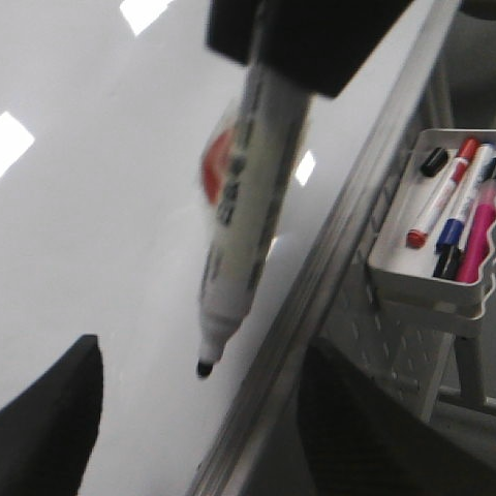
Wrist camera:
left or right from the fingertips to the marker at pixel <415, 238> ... right
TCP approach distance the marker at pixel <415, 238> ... 32.6 centimetres
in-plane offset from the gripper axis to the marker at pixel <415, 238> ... 19.6 centimetres to the right, 9.8 centimetres down
